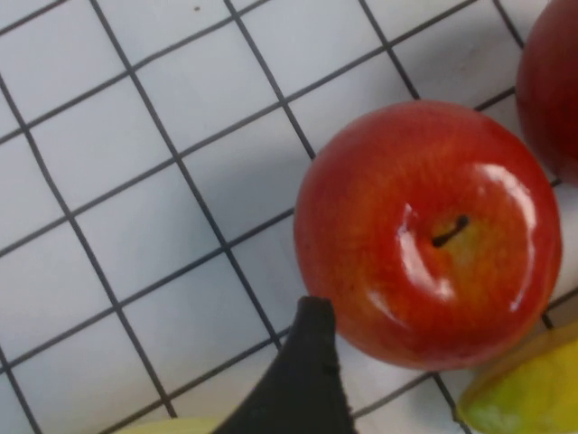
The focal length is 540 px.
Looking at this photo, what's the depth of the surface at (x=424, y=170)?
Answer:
It's roughly 14.4 centimetres from the lens.
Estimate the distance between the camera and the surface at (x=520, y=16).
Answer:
The surface at (x=520, y=16) sits about 21.8 centimetres away.
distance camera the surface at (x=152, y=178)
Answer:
It's about 21.9 centimetres away.
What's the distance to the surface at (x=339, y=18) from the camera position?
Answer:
Around 22.3 centimetres.
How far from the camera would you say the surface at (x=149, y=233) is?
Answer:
21.7 centimetres or so.
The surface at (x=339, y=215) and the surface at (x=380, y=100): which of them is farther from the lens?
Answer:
The surface at (x=380, y=100).
